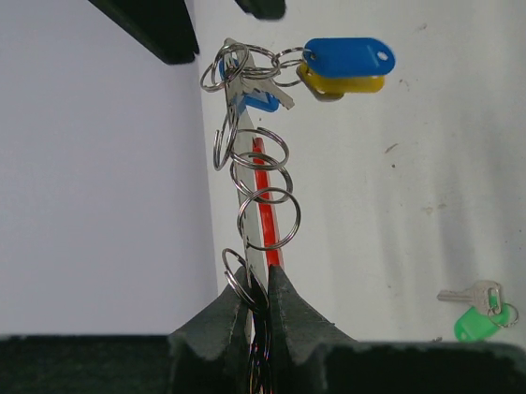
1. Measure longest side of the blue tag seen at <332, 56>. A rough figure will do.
about 4 cm
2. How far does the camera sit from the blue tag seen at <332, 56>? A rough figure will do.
about 16 cm
